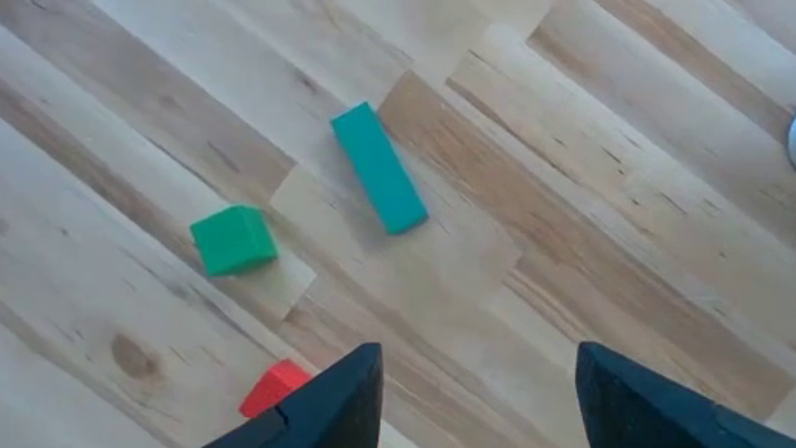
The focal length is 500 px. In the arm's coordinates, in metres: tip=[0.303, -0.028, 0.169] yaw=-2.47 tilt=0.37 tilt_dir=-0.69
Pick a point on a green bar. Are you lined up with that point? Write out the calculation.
Green bar: at (379, 166)
Where the gripper would land: (482, 310)
Error right in the picture ≈ -0.058 m
Error up in the picture ≈ 0.082 m
Picture right, in the arm's axes = (cos(yaw), sin(yaw)) = (cos(-2.47), sin(-2.47)) = (-0.783, -0.622)
Picture up, in the arm's axes = (-sin(yaw), cos(yaw)) = (0.622, -0.783)
Move = error right × picture right + error up × picture up = -0.058 × (-0.783, -0.622) + 0.082 × (0.622, -0.783) = (0.096, -0.028) m
Goal = tip + move = (0.303, -0.028) + (0.096, -0.028) = (0.399, -0.056) m
Distance to move = √(0.096² + (-0.028)²) = 0.100 m
Lined up (within 0.02 m)? 0.100 ≥ 0.02, so no
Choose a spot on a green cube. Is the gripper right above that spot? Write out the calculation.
Green cube: at (233, 243)
Where the gripper would land: (482, 310)
Error right in the picture ≈ -0.132 m
Error up in the picture ≈ 0.038 m
Picture right, in the arm's axes = (cos(yaw), sin(yaw)) = (cos(-2.47), sin(-2.47)) = (-0.783, -0.622)
Picture up, in the arm's axes = (-sin(yaw), cos(yaw)) = (0.622, -0.783)
Move = error right × picture right + error up × picture up = -0.132 × (-0.783, -0.622) + 0.038 × (0.622, -0.783) = (0.127, 0.052) m
Goal = tip + move = (0.303, -0.028) + (0.127, 0.052) = (0.430, 0.024) m
Distance to move = √(0.127² + 0.052²) = 0.137 m
Lined up (within 0.02 m)? 0.137 ≥ 0.02, so no
